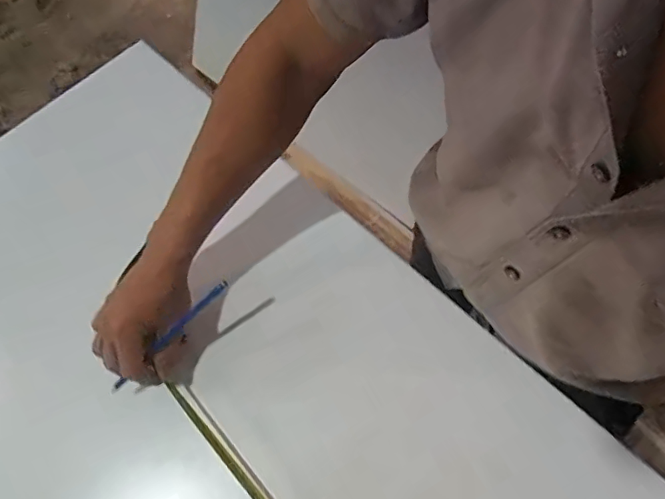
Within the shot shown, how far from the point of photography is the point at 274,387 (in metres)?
0.60

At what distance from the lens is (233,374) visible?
1.894 feet

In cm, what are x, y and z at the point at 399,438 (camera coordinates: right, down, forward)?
(8.1, 22.9, 62.2)

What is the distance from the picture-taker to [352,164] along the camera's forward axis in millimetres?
609

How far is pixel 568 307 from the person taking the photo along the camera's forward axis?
36.3 cm

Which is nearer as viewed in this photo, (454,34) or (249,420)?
(454,34)

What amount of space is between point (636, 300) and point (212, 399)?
42.7 cm

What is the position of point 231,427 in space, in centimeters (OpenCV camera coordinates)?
(-11.2, 19.7, 56.5)

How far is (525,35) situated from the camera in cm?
24.6

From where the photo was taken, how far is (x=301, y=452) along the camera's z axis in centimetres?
59.2

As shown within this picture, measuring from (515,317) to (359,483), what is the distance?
0.30 metres

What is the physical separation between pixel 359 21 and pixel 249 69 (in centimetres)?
11.1

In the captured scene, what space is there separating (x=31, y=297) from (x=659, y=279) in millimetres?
873

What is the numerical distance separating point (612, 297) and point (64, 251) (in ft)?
2.68

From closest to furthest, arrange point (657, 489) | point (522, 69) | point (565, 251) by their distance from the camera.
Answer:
point (522, 69) < point (565, 251) < point (657, 489)

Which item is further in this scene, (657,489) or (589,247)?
(657,489)

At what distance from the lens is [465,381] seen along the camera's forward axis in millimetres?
646

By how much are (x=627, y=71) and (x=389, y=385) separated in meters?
0.50

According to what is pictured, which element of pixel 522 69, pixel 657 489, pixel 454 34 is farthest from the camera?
pixel 657 489

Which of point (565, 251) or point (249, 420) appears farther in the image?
point (249, 420)

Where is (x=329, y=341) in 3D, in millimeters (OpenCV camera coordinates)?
(-4, 114, 632)

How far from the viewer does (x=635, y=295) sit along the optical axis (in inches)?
11.88

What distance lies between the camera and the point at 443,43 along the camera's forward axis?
0.30 meters
